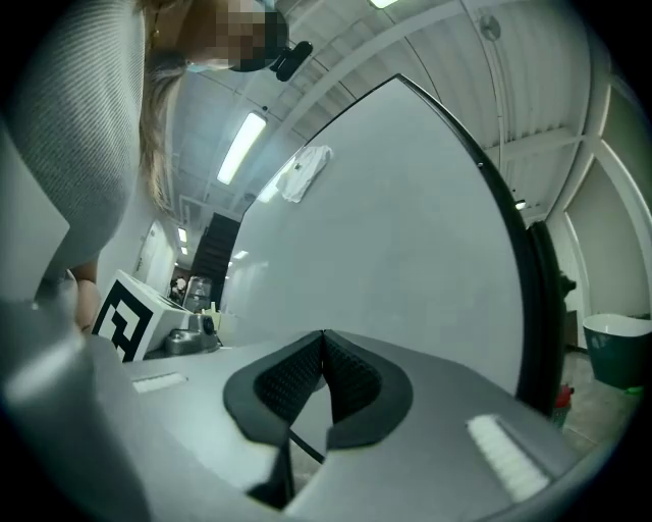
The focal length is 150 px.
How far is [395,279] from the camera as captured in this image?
0.161 m

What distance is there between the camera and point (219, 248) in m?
3.119

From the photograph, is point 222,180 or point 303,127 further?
point 222,180

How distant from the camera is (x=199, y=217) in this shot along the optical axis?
273.8 cm

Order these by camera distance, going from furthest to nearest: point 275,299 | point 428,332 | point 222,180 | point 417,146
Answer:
1. point 222,180
2. point 275,299
3. point 417,146
4. point 428,332

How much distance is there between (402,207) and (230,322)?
714 mm

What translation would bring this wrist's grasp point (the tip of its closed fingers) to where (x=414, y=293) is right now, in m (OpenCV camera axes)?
(0.099, -0.018, 0.036)

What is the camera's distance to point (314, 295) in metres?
0.251

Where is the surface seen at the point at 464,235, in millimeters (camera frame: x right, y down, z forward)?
(136, -23, 119)

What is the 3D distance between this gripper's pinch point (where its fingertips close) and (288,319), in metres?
0.197

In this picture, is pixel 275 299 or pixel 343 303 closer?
pixel 343 303

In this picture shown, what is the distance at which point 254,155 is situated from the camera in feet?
5.011

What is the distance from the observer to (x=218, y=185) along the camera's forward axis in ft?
6.631

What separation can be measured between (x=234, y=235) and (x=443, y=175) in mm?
3638

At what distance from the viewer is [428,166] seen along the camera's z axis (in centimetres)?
16.1

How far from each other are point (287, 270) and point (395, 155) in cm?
30.2

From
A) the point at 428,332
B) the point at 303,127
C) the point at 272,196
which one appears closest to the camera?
the point at 428,332

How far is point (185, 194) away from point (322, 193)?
10.741 ft

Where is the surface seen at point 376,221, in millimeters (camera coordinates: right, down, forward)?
(71, -50, 201)

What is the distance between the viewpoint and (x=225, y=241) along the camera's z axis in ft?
10.125

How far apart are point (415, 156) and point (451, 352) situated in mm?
243

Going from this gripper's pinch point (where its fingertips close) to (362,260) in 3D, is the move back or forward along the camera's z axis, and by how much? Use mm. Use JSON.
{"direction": "forward", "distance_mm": 96}

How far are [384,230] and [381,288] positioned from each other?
0.239ft

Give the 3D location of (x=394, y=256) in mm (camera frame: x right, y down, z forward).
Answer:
(82, -3, 170)

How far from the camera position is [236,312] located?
21.37 inches

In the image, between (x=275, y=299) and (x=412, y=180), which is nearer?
(x=412, y=180)

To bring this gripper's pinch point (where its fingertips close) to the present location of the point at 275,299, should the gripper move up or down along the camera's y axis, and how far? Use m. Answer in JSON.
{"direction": "down", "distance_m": 0.041}
